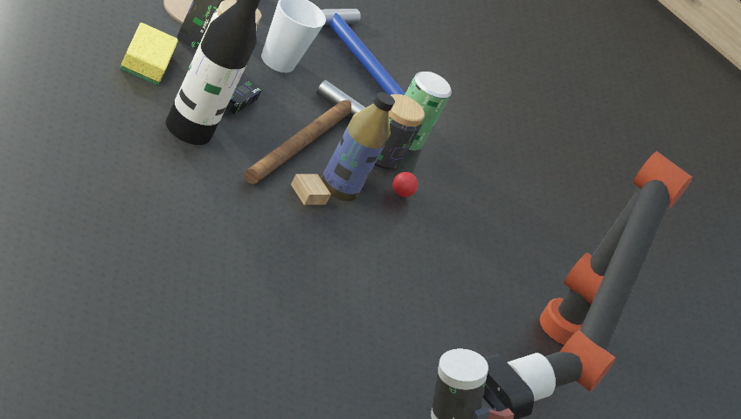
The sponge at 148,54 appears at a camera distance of 3.38 metres.
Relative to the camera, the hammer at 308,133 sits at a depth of 3.42 metres.
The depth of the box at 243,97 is 3.42 metres.
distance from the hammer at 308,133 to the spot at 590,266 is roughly 0.50 metres
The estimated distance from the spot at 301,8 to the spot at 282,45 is 0.08 metres.
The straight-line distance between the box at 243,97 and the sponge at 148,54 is 0.16 metres.
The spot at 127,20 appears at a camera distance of 3.50 metres.
